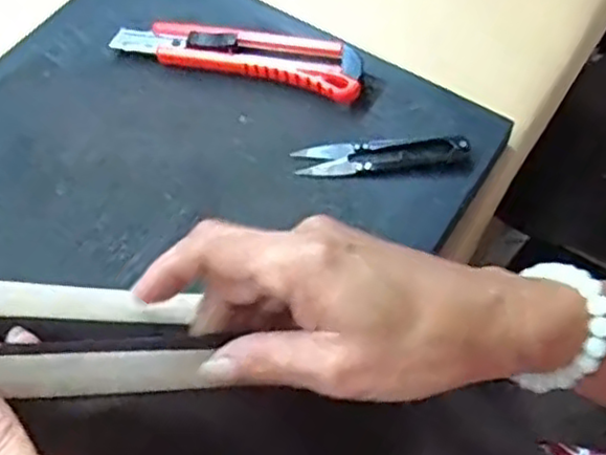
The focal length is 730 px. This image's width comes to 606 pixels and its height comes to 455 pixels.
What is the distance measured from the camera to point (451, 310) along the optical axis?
0.246 m

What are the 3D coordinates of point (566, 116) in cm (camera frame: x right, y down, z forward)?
(26.0, -10.9, 70.8)

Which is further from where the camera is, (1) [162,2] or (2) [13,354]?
(1) [162,2]

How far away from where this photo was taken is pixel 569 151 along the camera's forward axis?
2.345ft

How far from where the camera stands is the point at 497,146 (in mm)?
426

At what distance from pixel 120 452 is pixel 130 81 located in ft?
0.859

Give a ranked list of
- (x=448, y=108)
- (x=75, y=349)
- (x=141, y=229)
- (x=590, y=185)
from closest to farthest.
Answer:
1. (x=75, y=349)
2. (x=141, y=229)
3. (x=448, y=108)
4. (x=590, y=185)

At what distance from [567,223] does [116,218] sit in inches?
19.69

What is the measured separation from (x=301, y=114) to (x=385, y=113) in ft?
0.167

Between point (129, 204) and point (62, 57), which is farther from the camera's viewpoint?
point (62, 57)

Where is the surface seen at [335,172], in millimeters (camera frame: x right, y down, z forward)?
(19, -32, 417)

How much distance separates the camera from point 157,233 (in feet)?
1.310

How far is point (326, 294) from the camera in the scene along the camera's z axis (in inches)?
9.60

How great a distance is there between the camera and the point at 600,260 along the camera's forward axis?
0.741 meters

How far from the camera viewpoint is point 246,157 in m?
0.426

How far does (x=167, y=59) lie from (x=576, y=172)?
1.472 feet

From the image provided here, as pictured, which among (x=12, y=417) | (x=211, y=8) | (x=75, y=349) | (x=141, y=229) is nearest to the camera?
(x=12, y=417)

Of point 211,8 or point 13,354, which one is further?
point 211,8

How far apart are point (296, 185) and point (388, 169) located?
54 millimetres

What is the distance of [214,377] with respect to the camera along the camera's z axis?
0.896 feet

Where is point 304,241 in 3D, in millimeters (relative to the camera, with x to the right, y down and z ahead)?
(0, 5, 252)

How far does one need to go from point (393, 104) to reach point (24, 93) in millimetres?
223

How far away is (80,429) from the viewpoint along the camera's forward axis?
257mm
